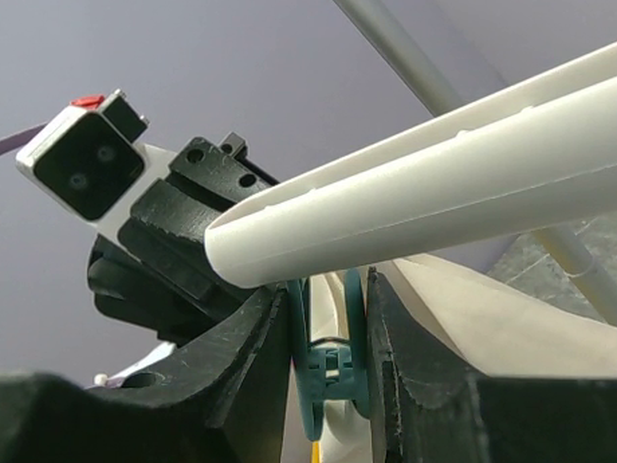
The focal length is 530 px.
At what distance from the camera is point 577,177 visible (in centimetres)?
8.2

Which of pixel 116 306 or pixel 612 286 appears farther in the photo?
pixel 612 286

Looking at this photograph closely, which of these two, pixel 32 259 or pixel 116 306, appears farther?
pixel 32 259

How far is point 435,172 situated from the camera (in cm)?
9.9

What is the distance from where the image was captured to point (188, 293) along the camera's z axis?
0.798 feet

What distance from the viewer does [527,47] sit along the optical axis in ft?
2.25

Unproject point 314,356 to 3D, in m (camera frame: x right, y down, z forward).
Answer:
(0.002, 0.032, 0.136)

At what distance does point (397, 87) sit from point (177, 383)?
2.543 ft

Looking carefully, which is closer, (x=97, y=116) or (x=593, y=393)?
(x=593, y=393)

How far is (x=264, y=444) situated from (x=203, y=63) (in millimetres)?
711

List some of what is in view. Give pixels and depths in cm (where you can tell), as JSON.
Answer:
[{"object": "cream fabric", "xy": [353, 428]}, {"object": "teal clip", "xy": [329, 361], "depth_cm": 13.6}, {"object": "hanger bar", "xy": [514, 173]}]

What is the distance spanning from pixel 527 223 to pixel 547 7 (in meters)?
0.60

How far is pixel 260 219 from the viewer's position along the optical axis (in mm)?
134

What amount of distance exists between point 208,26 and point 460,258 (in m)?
0.53

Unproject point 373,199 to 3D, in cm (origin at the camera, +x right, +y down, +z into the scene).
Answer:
(1.4, -0.7, 10.9)

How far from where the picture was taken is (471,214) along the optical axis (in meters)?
0.10

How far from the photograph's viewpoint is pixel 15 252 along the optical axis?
0.72 m

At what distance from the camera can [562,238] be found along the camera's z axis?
1.127 feet
